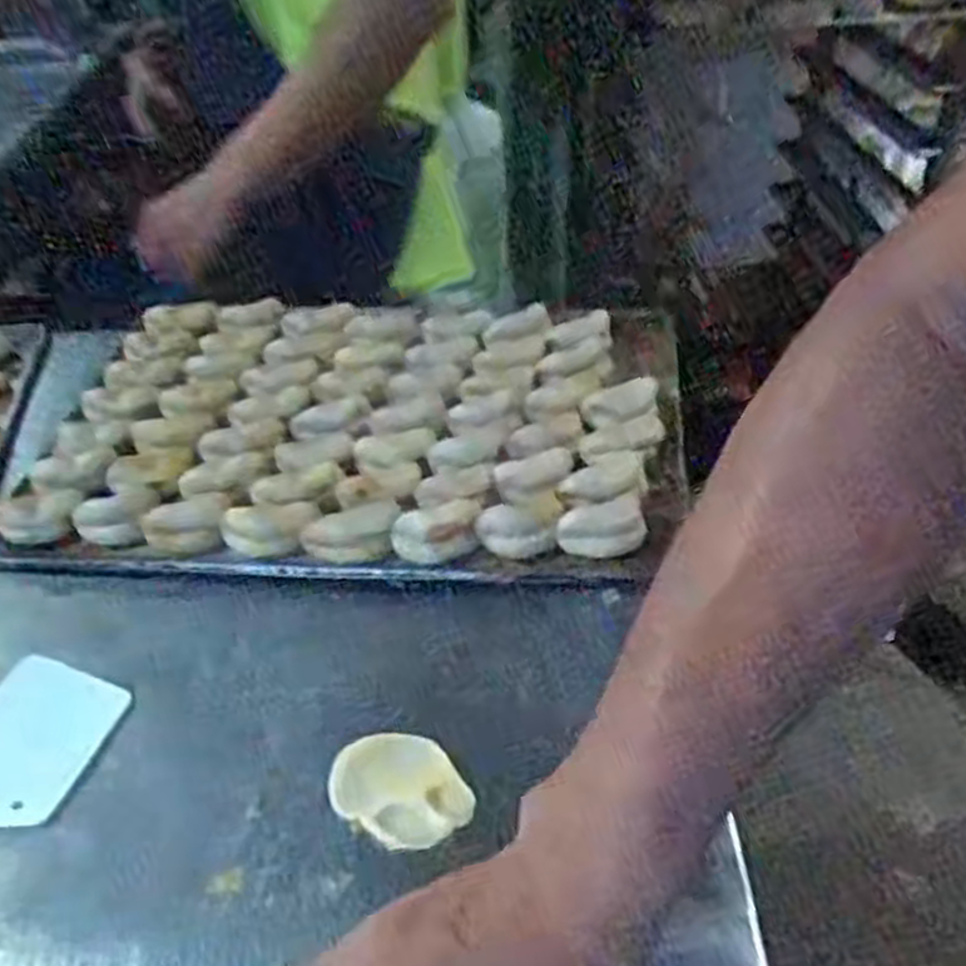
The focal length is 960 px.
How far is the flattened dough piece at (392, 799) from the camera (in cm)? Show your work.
Edge pixels: (327, 793), (474, 793)
Actual span ≈ 7.0 cm
Span in the image = 474 − 327 = 147 px
Depth = focal length × actual span ÷ span in the image = 960 × 7.0 ÷ 147 = 45.7 cm
